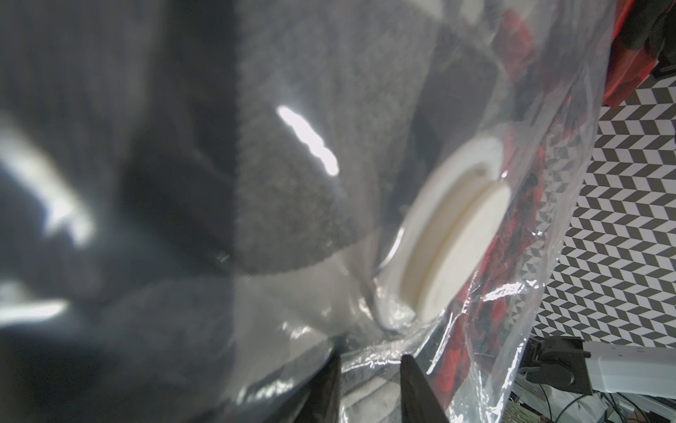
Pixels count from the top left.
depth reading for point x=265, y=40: 4.4 cm.
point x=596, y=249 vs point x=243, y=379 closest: Point x=243, y=379.
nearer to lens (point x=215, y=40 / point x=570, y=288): Point x=215, y=40.
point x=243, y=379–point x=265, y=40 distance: 7.9 cm.
